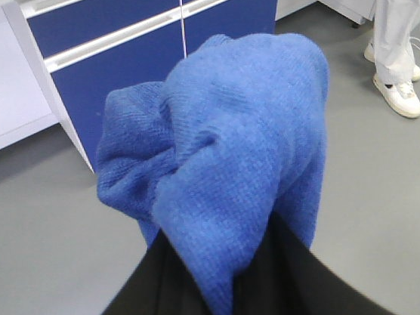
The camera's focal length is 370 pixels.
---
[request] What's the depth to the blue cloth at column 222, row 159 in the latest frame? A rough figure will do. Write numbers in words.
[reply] Three inches.
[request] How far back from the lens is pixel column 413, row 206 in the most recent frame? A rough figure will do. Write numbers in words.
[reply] Fifty inches.
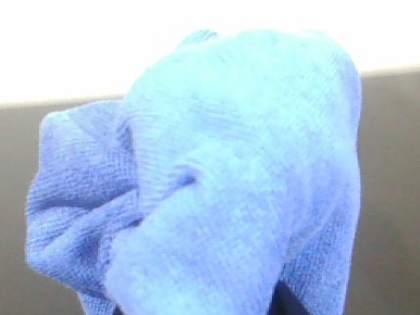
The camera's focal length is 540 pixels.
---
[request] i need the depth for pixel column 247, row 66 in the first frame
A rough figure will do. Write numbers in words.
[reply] Four inches.
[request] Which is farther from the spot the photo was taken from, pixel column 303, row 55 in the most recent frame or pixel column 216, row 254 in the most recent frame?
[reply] Pixel column 303, row 55 in the most recent frame.
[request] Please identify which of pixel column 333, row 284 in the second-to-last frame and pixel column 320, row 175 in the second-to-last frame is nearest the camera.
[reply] Pixel column 333, row 284 in the second-to-last frame.
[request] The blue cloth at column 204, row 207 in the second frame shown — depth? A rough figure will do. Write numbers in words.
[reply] Four inches.
